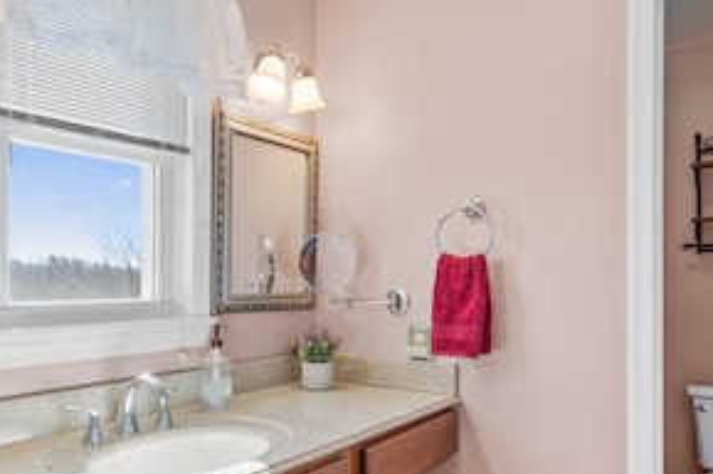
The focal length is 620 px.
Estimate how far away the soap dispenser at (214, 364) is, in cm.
183.5
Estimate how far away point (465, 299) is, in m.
1.88
